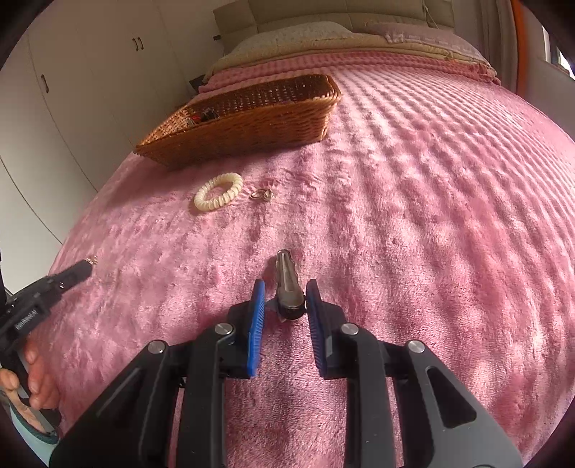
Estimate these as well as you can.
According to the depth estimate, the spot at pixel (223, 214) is 8 inches from the camera.
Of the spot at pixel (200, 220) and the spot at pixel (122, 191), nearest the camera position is the spot at pixel (200, 220).
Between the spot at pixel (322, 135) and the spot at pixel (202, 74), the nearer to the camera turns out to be the spot at pixel (322, 135).
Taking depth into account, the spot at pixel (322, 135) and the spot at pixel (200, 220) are 7 inches apart.
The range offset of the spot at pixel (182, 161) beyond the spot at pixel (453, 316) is 7 inches.
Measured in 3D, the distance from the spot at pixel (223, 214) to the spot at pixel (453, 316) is 8 inches.
